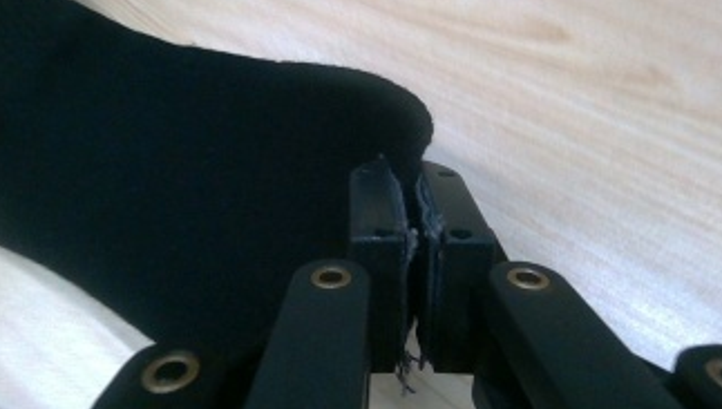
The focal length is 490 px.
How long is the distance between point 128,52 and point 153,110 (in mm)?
31

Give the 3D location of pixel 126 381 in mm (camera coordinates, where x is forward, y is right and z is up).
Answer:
(57, -27, -21)

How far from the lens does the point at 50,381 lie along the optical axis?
139 mm

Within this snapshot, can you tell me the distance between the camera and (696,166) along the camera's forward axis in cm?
15.5

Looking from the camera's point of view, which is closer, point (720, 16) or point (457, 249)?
point (457, 249)

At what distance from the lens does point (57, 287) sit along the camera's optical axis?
147 millimetres

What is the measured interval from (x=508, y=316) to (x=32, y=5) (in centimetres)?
20.8

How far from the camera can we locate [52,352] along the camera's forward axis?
5.59 inches

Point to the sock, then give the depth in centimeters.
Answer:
[157,168], 15.9 centimeters

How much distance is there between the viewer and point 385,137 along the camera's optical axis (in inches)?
5.51

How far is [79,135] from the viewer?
0.167 m

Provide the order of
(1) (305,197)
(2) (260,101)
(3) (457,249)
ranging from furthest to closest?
(2) (260,101), (1) (305,197), (3) (457,249)

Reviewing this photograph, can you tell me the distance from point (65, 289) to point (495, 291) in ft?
0.441

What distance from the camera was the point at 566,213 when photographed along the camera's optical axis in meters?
0.151

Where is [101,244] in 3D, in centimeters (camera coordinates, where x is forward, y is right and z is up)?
(14.7, -7.9, -1.2)

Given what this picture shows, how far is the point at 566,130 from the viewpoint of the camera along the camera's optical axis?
6.39 inches

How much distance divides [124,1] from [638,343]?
22.3 centimetres
